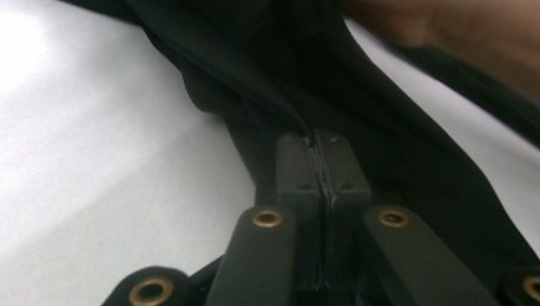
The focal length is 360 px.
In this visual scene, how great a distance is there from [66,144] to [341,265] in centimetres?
12.5

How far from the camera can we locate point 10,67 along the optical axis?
161 millimetres

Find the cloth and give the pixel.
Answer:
[254, 45]

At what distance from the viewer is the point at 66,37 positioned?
177 millimetres

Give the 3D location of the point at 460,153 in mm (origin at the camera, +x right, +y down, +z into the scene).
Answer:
(107, 0, 202)

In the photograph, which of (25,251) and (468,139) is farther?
(468,139)

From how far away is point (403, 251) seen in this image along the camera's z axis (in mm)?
63

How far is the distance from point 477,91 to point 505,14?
0.396 ft

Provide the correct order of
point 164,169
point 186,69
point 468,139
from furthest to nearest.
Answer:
1. point 468,139
2. point 186,69
3. point 164,169

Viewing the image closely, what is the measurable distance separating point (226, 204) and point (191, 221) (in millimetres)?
17

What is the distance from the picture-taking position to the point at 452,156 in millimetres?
201

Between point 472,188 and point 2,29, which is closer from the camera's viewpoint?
point 2,29

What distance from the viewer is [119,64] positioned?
17.8cm

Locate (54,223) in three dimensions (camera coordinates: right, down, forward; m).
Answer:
(-0.080, 0.026, 0.136)

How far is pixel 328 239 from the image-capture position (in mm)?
83

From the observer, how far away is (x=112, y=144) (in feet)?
0.515

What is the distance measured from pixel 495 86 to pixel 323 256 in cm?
22.5

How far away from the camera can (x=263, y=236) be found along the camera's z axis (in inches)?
2.65
